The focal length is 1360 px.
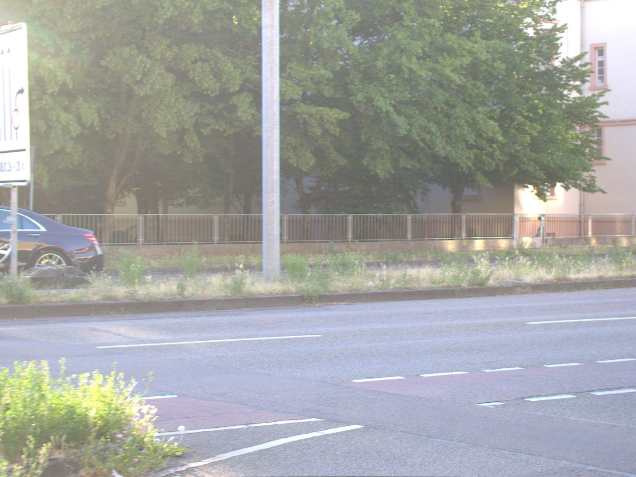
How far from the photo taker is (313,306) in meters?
18.7

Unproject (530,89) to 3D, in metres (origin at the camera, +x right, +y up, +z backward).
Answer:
(6.62, 4.62, -42.38)

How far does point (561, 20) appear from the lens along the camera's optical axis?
47171 mm

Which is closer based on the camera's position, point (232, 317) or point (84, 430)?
point (84, 430)

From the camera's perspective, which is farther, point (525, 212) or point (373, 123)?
point (525, 212)

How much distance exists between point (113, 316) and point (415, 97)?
2129 cm

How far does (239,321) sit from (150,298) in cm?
166

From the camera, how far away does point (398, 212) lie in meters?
48.3

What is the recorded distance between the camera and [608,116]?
47.9 metres

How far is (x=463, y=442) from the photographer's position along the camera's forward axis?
8.91 metres

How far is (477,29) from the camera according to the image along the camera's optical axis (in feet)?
139

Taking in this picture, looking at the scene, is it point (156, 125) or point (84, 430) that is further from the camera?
point (156, 125)

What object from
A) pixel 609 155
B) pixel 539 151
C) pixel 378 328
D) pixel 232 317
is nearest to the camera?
pixel 378 328

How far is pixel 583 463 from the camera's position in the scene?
8274 millimetres

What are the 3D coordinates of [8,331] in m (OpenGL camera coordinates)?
(-3.43, -1.03, -15.20)

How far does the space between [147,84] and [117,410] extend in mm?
31085

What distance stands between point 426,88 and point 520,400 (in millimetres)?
27242

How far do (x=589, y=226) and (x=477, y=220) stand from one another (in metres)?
10.7

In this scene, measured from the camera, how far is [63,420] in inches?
300

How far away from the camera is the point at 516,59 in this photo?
1697 inches

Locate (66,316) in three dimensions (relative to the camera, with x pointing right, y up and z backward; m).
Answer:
(-3.10, -0.96, -16.88)

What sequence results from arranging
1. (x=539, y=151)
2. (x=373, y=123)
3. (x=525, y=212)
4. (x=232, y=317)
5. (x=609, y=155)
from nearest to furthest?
(x=232, y=317) < (x=373, y=123) < (x=539, y=151) < (x=609, y=155) < (x=525, y=212)

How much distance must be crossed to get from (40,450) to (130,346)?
20.9ft
